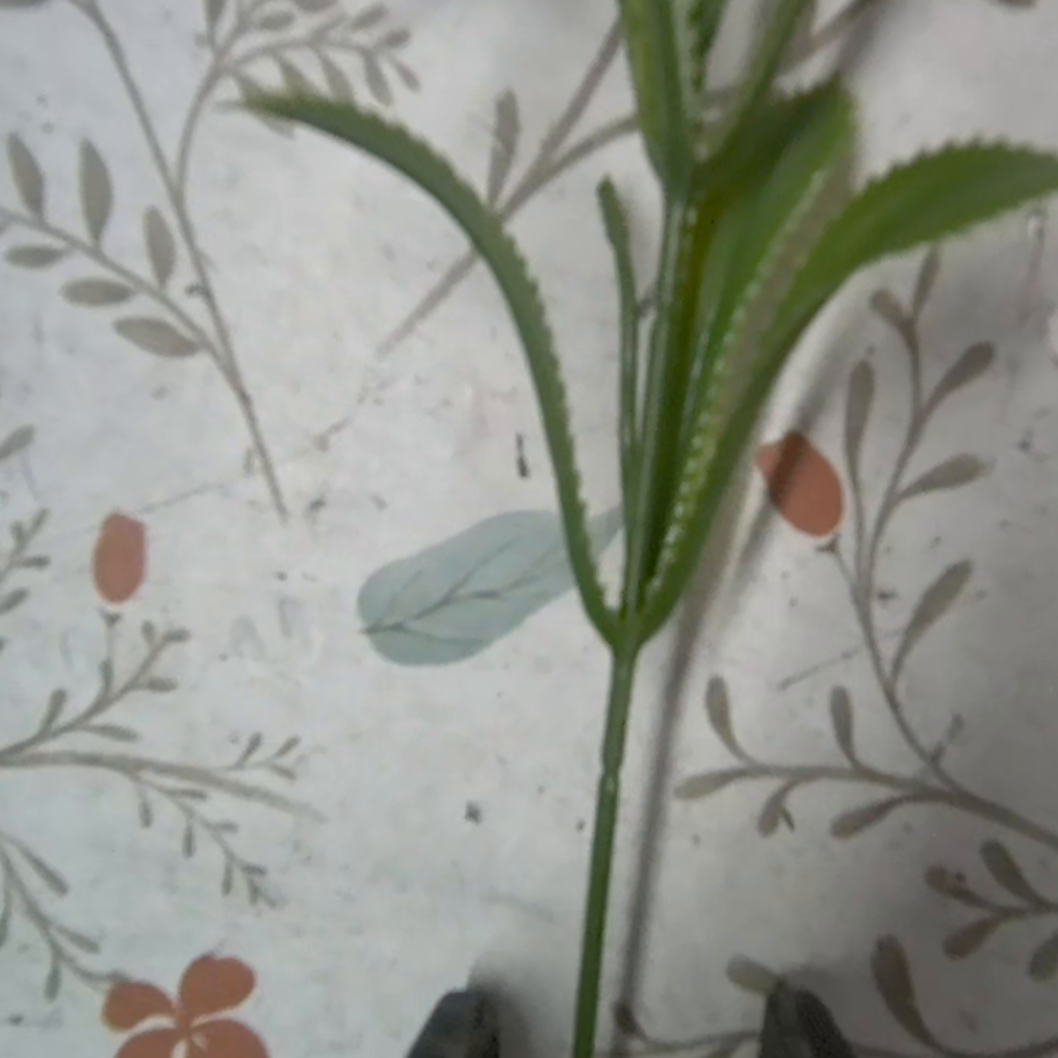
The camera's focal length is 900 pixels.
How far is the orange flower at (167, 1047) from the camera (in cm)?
10.2
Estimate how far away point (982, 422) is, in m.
0.092
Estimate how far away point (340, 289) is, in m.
0.091
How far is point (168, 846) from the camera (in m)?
0.096
